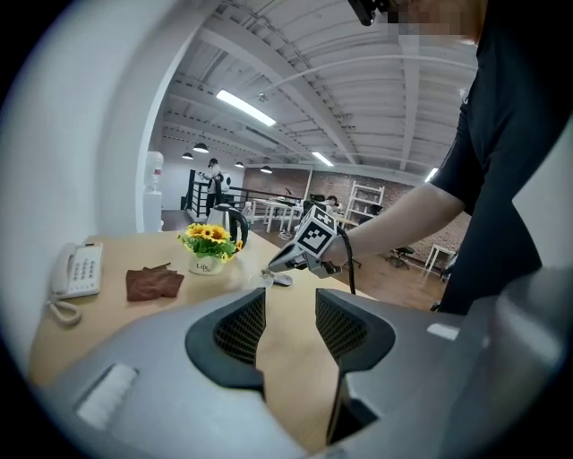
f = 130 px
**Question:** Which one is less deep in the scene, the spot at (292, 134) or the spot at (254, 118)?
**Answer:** Checking the spot at (292, 134) against the spot at (254, 118), the one with less depth is the spot at (254, 118).

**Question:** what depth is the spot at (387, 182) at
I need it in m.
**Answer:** The distance between the lens and the spot at (387, 182) is 3.85 metres.

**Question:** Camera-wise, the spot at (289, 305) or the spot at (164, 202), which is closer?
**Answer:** For the spot at (289, 305) versus the spot at (164, 202), closer to the camera is the spot at (289, 305).

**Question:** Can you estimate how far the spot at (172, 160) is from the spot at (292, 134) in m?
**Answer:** The vector from the spot at (292, 134) to the spot at (172, 160) has a length of 4.53 metres.

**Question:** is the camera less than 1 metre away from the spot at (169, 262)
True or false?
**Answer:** True

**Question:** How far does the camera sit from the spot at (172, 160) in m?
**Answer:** The distance between the camera and the spot at (172, 160) comes out to 3.89 metres.

